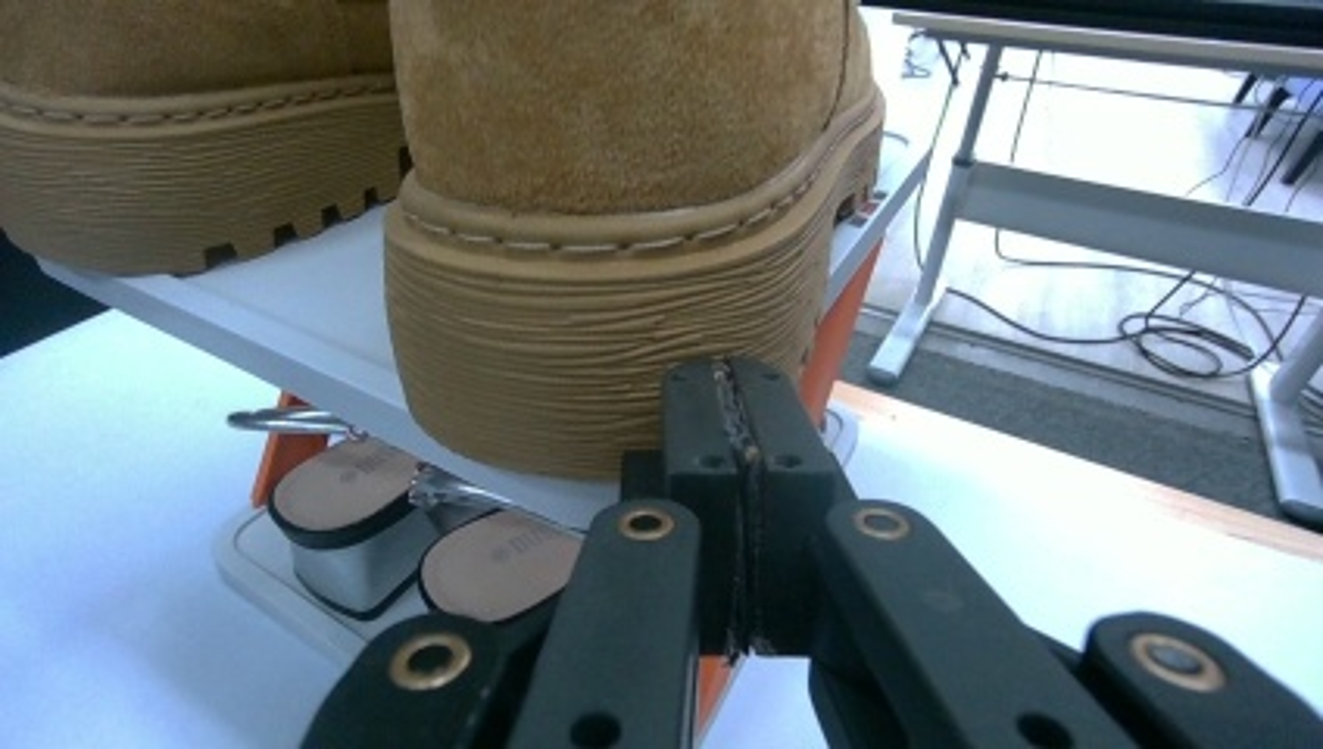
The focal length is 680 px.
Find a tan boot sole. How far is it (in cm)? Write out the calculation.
Pixel: (154, 185)
Edges: (200, 96), (205, 270)
Span in the image = sqrt((205 - 200)^2 + (270 - 96)^2) = 174 px
True span ≈ 4.7 cm
Distance from the camera = focal length * true span / span in the image = 680 * 4.7 / 174 = 18.4 cm
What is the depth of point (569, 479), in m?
0.12
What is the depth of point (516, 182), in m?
0.11
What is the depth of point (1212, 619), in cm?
30.1
